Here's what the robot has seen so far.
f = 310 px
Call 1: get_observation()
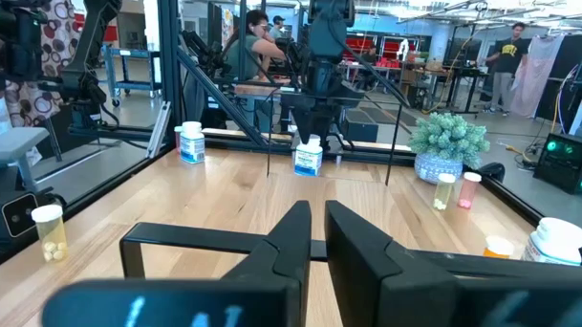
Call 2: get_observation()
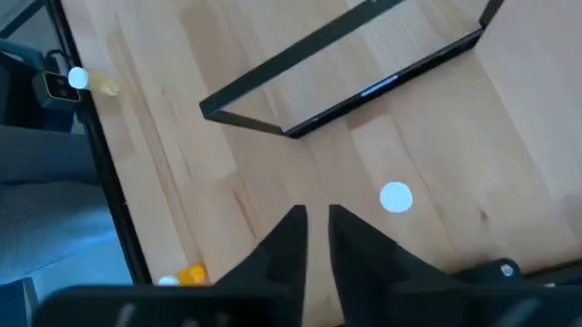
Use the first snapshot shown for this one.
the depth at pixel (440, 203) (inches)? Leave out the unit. 21.5
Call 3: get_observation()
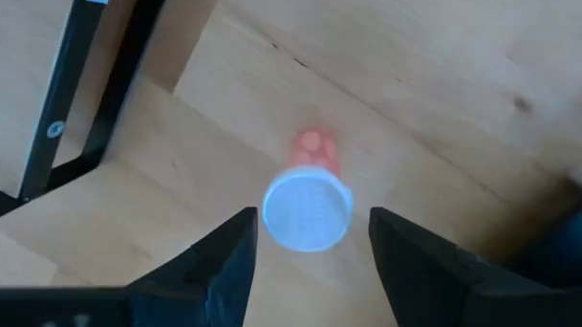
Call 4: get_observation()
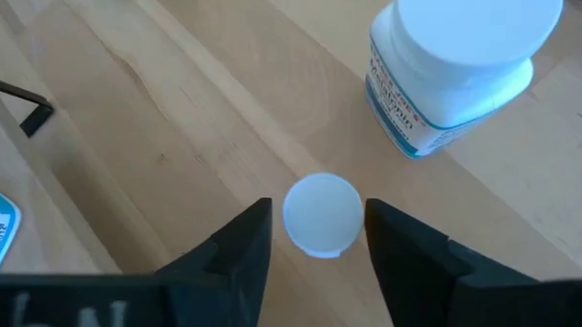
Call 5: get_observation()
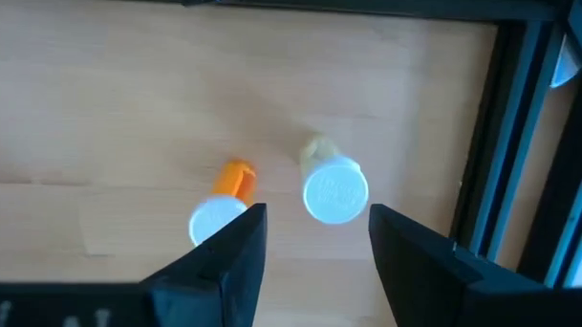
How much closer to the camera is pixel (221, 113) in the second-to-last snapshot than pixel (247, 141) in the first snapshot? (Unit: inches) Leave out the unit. 24.3
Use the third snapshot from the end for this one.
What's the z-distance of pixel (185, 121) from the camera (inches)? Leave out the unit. 6.1
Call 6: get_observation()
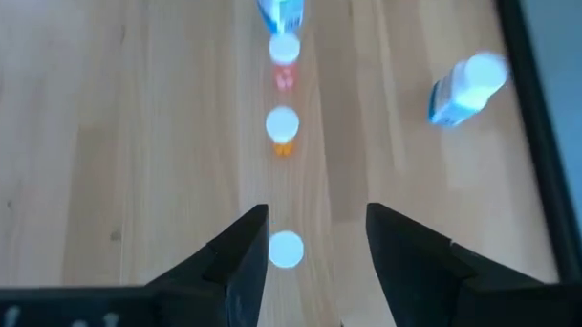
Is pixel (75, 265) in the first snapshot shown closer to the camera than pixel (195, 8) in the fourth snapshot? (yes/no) No.
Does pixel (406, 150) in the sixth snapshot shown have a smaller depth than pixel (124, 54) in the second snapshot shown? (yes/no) Yes.
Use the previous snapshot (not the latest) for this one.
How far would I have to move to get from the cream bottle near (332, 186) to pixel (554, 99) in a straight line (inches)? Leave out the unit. 6.0
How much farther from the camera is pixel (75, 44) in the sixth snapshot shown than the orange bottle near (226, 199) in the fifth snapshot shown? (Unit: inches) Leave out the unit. 10.0
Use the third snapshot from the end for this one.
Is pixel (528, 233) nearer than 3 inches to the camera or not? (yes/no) No.
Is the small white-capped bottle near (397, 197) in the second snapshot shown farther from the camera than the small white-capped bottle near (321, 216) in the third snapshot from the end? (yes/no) Yes.
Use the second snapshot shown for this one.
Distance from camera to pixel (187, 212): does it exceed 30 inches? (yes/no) No.
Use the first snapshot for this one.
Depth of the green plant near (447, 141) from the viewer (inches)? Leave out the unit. 23.5
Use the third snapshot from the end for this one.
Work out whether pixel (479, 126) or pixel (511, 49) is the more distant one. pixel (479, 126)
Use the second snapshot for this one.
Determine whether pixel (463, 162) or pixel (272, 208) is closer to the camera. pixel (463, 162)
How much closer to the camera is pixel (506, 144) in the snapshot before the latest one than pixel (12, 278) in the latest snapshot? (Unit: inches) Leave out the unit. 6.1
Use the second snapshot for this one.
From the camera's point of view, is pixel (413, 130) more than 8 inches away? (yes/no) Yes.
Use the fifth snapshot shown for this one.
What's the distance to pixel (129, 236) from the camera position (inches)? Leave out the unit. 7.6
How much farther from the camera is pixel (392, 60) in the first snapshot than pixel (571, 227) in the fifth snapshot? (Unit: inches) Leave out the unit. 158.2
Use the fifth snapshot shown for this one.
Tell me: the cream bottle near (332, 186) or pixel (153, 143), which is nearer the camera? cream bottle near (332, 186)
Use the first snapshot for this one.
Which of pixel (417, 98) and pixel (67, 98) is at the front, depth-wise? pixel (67, 98)
